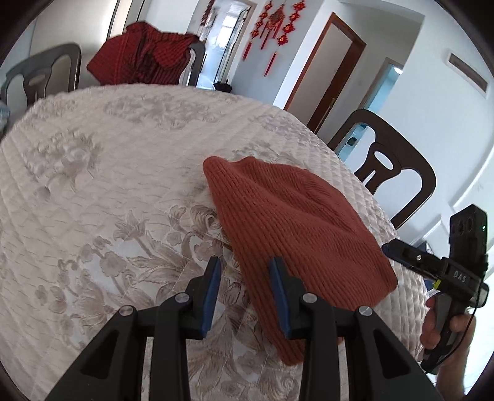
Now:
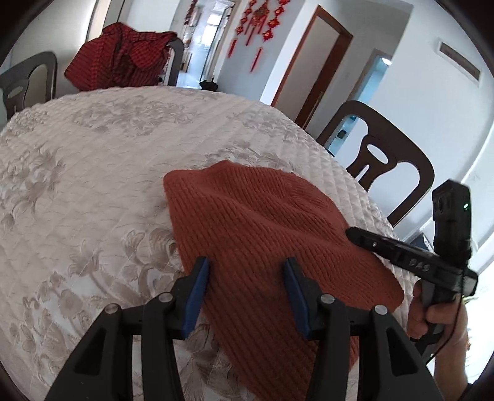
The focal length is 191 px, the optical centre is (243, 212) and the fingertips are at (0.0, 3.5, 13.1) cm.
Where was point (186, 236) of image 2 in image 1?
[226, 209]
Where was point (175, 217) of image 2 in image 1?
[216, 193]
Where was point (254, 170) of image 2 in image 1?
[274, 166]
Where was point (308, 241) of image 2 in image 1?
[321, 221]
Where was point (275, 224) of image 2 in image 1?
[293, 208]
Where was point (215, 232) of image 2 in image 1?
[250, 207]
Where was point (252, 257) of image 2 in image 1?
[276, 231]
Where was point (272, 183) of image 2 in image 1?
[289, 177]
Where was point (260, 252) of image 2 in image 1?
[282, 228]
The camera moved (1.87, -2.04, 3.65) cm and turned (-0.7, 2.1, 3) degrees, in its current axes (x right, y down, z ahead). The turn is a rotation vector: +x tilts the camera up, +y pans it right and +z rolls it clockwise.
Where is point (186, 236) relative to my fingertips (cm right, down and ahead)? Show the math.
Match in image 1: (226, 209)
Lens distortion: small
With the camera's turn undone = (226, 209) rotated by (0.7, -2.1, -3) degrees = (219, 208)
Disparity in x = 219 - 186 = 33 px
Pixels from centre = 219 - 243 = -24 px
Depth = (focal length × move right - pixels from centre × move ahead) / disparity = (191 × 1.87 - (-24) × 3.65) / 33 = (357.17 - (-87.6)) / 33 = 444.77 / 33 = 13.5 cm
Right of the camera ≈ -4.2 cm
Down from the camera ≈ 1.8 cm
From the fingertips = (right, down, depth) - fingertips = (-4.2, 1.8, 13.5) - (0.0, 3.5, 13.1) = (-4.2, -1.7, 0.4) cm
Between the fingers? maybe
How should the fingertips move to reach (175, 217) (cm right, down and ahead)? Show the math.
Match in image 1: (216, 193)
Lens distortion: too large to triangulate
Depth ≈ 13.9 cm
Right of the camera ≈ -5.2 cm
Down from the camera ≈ 0.4 cm
From the fingertips = (right, down, depth) - fingertips = (-5.2, 0.4, 13.9) - (0.0, 3.5, 13.1) = (-5.2, -3.1, 0.8) cm
Between the fingers? no
